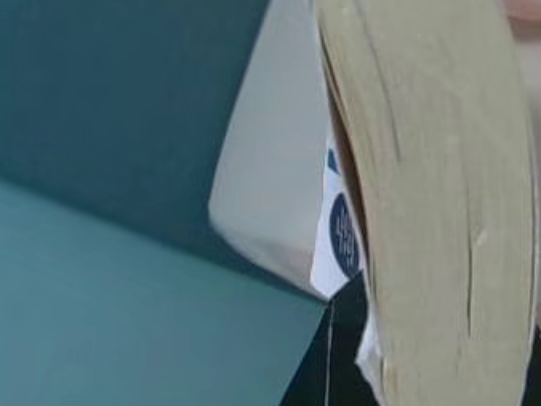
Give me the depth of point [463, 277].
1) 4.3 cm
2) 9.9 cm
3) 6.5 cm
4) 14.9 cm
3
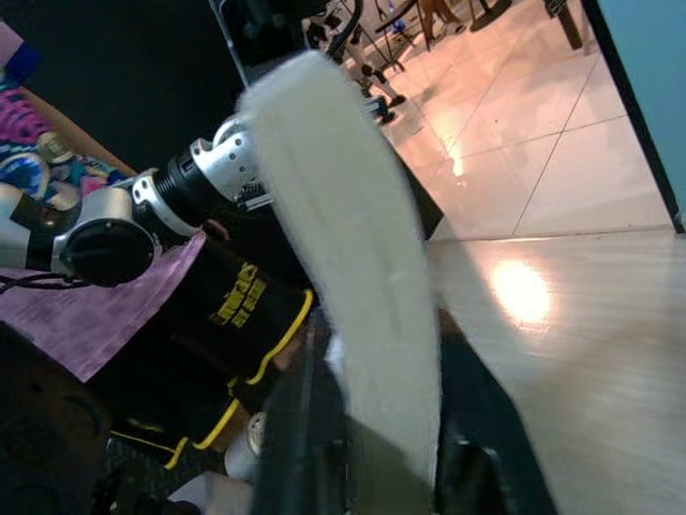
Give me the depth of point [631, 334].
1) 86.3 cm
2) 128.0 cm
1
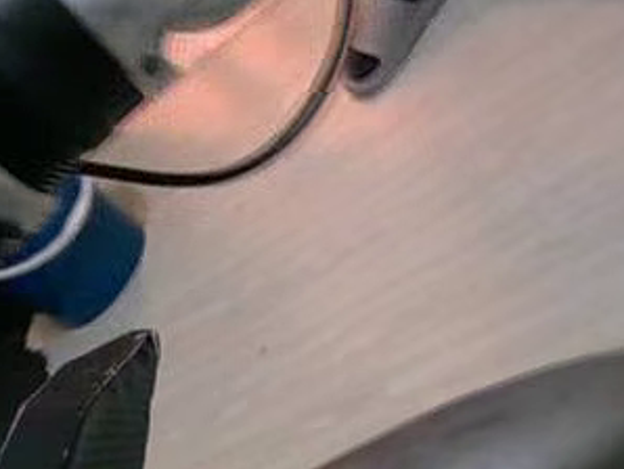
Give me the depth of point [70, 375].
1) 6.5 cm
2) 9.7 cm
2
